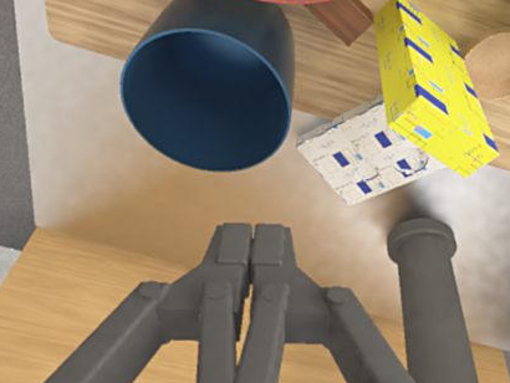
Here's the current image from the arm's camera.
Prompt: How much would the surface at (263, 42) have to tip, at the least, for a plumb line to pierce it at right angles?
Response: 89 degrees

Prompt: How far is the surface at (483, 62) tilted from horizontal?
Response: 0 degrees

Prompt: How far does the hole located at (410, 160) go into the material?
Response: 6 mm

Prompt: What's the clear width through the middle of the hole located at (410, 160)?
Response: 38 mm

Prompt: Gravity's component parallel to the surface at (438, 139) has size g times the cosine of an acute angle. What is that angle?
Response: 90 degrees

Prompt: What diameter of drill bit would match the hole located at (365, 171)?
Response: 29 mm

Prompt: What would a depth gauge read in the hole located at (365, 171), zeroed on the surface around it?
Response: 5 mm

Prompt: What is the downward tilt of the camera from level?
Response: 43 degrees

